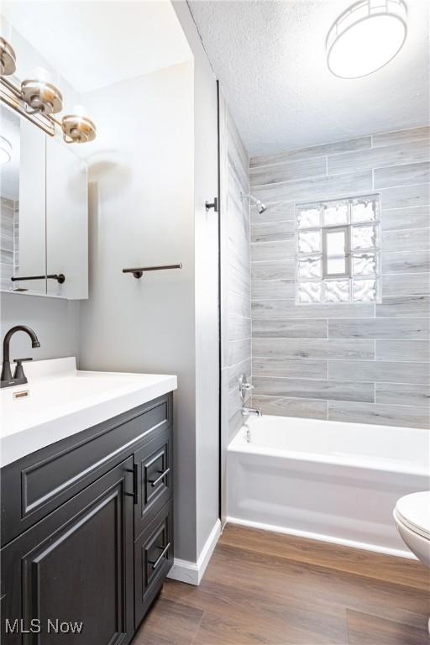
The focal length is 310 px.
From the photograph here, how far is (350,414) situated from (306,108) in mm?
2241

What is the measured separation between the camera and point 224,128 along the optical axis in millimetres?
1937

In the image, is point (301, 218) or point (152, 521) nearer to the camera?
point (152, 521)

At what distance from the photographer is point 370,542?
1.66m

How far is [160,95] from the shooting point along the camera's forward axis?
1485 millimetres

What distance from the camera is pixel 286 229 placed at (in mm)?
2576

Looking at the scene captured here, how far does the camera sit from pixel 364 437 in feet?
7.61

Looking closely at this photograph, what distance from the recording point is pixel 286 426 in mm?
2480

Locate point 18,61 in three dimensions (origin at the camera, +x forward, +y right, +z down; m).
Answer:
(1.35, -0.87, -1.15)

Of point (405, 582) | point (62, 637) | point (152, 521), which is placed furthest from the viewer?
point (405, 582)

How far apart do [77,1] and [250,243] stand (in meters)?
1.76

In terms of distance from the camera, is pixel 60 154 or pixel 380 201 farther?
pixel 380 201

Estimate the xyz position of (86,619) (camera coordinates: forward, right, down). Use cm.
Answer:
(83, -35, 80)

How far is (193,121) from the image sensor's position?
1.42 metres

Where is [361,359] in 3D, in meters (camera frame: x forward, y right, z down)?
(2.39, 1.14, 0.28)

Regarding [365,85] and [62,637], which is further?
[365,85]

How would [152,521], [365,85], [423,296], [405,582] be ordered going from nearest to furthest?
[152,521], [405,582], [365,85], [423,296]

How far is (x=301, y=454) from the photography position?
180 centimetres

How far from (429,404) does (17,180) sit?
2.82m

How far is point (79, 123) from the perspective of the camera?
4.72 ft

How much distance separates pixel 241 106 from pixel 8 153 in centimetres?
152

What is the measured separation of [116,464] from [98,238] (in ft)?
3.73

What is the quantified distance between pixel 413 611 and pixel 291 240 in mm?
2297
